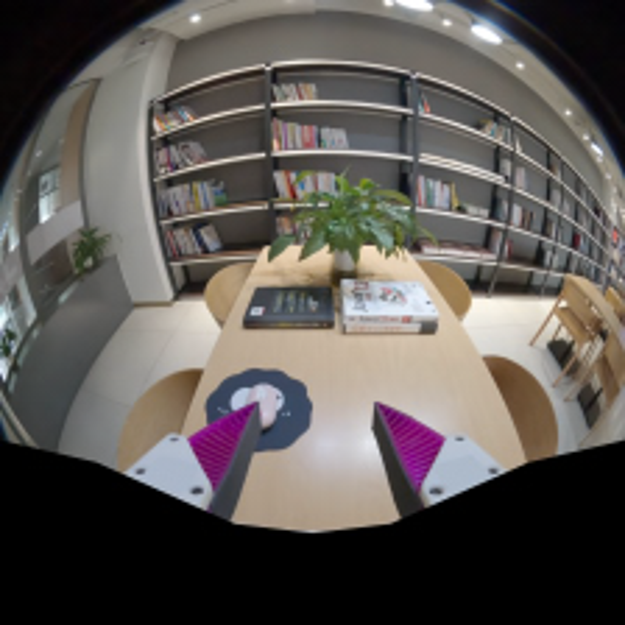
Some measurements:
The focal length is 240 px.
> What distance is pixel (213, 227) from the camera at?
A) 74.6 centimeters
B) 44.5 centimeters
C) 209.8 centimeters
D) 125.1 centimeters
C)
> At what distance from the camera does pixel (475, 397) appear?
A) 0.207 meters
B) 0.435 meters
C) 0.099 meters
B)
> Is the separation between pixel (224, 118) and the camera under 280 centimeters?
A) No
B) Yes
B)
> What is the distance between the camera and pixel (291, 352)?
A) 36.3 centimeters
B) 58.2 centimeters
B)
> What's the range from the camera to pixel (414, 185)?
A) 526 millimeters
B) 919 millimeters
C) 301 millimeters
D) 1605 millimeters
D)
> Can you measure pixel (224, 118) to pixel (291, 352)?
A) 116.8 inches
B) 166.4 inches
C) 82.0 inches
C)
